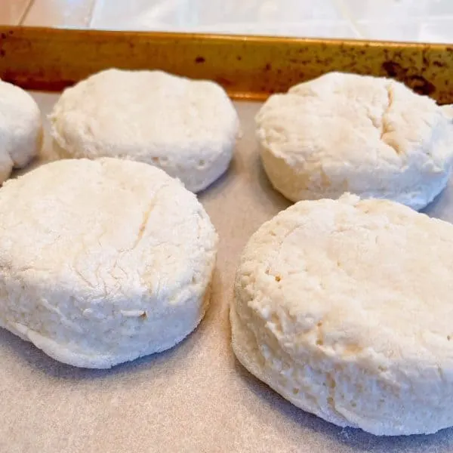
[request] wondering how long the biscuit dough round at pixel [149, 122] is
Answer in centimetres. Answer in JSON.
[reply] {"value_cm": 6.6}
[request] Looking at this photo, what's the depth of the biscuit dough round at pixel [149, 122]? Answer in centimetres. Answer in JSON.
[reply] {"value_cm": 31.6}
